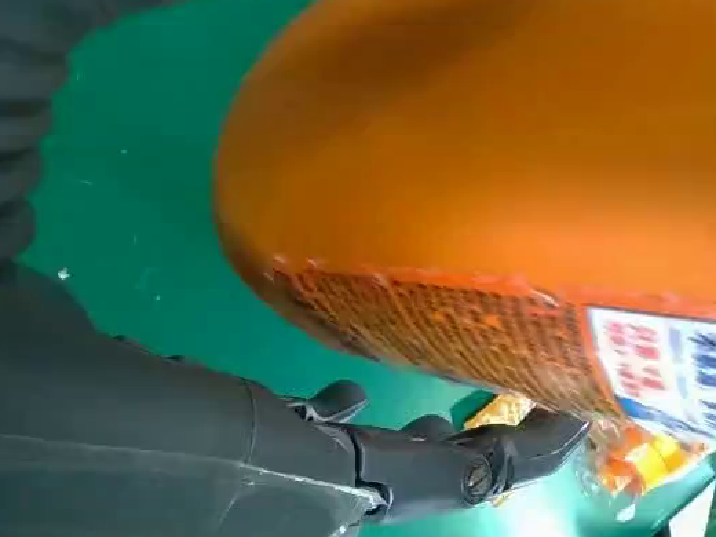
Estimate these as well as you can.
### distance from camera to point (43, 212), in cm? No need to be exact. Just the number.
22

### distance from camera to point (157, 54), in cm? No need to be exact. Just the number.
22

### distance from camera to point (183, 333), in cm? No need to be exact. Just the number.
27

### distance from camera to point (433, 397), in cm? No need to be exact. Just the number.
37

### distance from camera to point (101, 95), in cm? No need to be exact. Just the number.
21

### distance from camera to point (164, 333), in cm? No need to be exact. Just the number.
27

